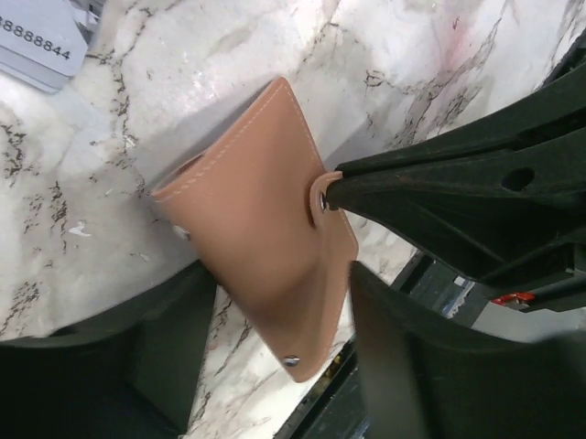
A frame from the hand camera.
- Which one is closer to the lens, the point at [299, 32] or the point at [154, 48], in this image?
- the point at [154, 48]
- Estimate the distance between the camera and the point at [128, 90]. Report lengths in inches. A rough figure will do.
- about 5 inches
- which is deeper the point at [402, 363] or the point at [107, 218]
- the point at [107, 218]
